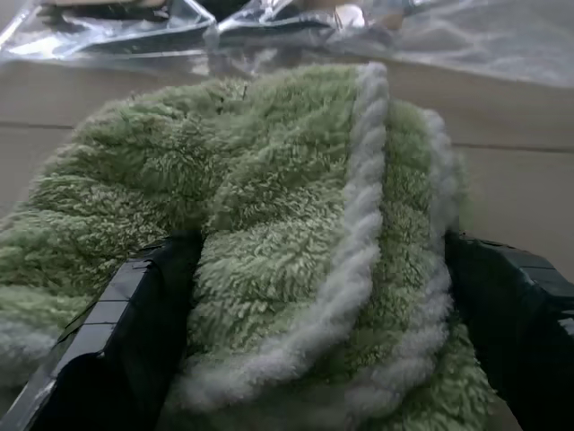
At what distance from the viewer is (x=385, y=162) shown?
0.273ft

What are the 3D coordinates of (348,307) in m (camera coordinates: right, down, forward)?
(0.012, 0.017, 0.065)

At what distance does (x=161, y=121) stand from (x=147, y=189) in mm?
20

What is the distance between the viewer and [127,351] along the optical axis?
0.061 metres

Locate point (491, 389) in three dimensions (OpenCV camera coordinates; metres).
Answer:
(0.042, 0.035, 0.070)

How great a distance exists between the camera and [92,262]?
8.6 centimetres

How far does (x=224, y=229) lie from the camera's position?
3.43 inches

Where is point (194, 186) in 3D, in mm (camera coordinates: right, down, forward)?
(-24, -8, 96)

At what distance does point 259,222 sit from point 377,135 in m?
0.034

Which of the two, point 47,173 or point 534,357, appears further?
point 47,173

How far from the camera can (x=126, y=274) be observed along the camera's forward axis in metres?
0.071

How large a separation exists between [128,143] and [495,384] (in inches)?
4.11

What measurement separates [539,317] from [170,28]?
0.191 metres

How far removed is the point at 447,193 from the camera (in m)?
0.086

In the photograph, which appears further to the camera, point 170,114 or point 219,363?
point 170,114

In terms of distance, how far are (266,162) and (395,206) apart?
0.105ft

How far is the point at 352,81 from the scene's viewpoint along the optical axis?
0.289 ft

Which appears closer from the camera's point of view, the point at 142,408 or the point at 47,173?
the point at 142,408

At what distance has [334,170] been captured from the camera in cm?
8.3

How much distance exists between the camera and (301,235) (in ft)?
0.250

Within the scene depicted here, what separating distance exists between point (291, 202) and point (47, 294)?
6.0 cm
